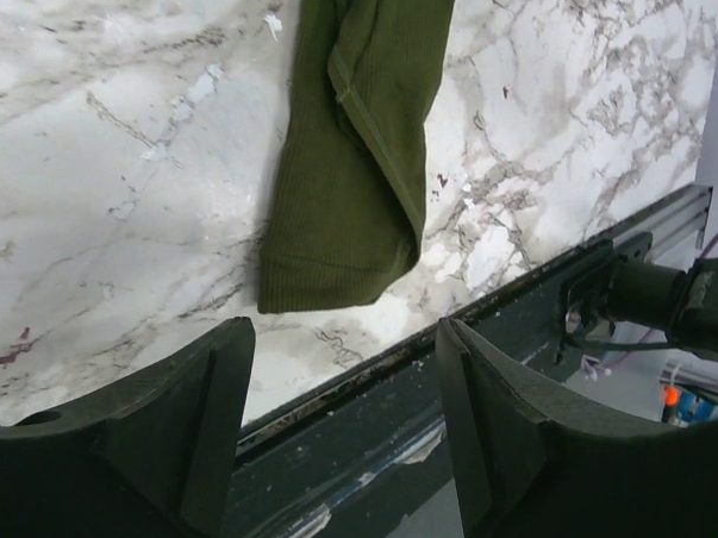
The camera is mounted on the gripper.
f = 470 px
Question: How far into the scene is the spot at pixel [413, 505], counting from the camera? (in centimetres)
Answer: 34.2 centimetres

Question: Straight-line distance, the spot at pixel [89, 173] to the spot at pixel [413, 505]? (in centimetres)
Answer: 30.7 centimetres

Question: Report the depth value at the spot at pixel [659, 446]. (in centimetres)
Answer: 4.2 centimetres

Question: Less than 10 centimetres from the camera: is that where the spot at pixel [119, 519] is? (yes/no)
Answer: yes

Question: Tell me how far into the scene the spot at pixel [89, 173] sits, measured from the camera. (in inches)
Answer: 6.3 inches

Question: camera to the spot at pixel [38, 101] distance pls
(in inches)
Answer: 5.7 inches

